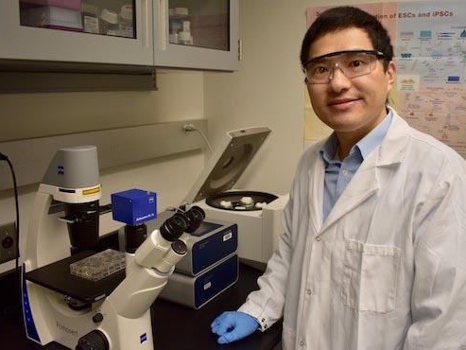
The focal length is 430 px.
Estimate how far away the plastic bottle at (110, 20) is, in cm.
113.0
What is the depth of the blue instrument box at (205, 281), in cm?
132.0
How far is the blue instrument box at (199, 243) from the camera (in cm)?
134.8
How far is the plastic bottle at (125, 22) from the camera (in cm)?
114.8
